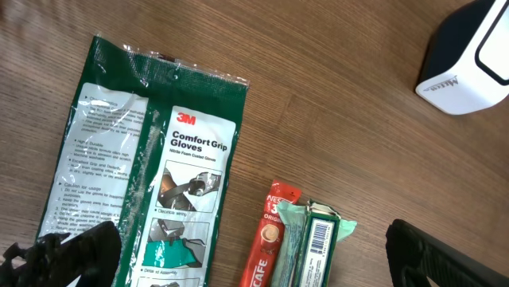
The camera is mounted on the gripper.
Query: my fingertips and the red coffee stick, less than 7.3 cm apart? (yes/no)
Result: No.
Query: How far ahead, along the approach direction, is the barcode from the gripper fingers?
Result: 8.1 cm.
Query: need to line the fingers up with the barcode, which way, left or right?
Result: Right.
Query: On which side, left or right, of the fingers is the green packet at (153, 127)?
Result: Left.
Query: Tool tip moves 30 cm along its heading. Still short of the green packet at (153, 127) afterwards? (yes/no)
Result: No.
